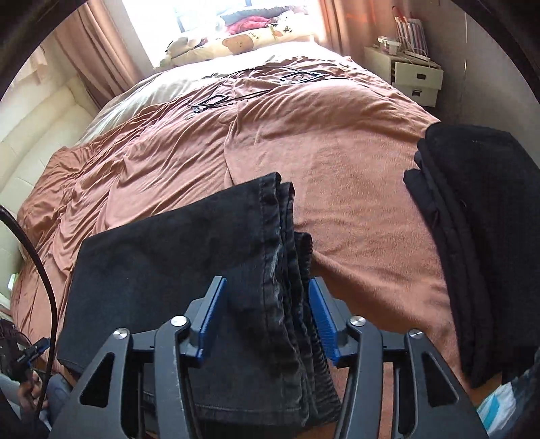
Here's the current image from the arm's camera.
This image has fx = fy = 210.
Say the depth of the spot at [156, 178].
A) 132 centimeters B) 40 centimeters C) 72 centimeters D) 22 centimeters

B)

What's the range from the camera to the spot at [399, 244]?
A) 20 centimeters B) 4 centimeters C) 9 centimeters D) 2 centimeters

A)

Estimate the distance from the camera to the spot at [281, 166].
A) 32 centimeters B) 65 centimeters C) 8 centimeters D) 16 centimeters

A)

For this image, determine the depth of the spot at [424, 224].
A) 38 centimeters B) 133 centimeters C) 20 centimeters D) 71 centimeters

C)

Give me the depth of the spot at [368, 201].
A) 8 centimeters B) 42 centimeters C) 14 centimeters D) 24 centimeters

D)

